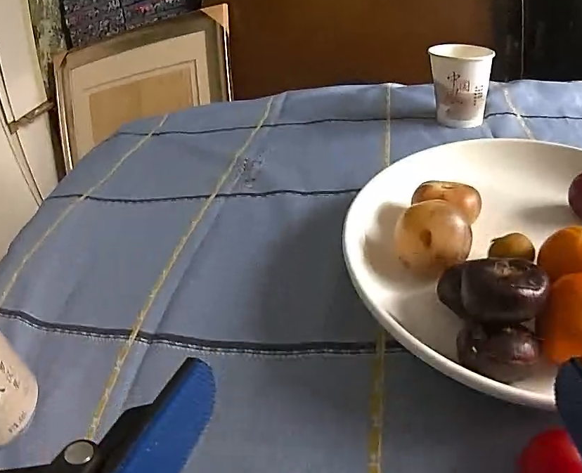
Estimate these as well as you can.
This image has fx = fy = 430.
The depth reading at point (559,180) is 30.1 centimeters.
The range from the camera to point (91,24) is 131.9 centimeters.
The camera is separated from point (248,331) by 25.5 centimeters.
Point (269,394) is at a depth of 21.6 centimeters.
